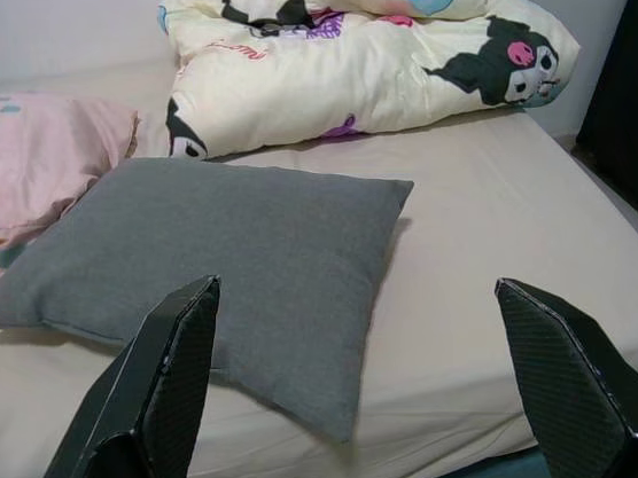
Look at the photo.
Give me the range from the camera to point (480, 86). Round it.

about 73 centimetres

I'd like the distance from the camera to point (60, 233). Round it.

about 50 centimetres

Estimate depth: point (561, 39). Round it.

about 73 centimetres

